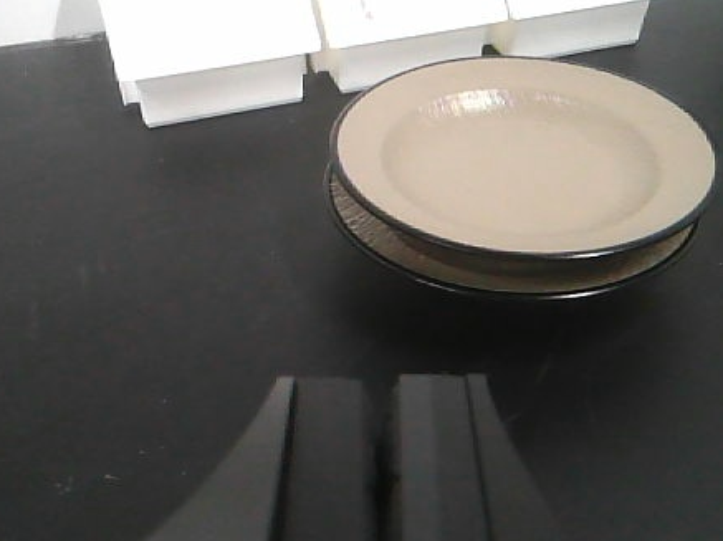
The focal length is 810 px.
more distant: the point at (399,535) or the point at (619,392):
the point at (619,392)
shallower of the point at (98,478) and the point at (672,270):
the point at (98,478)
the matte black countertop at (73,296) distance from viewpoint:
50 centimeters
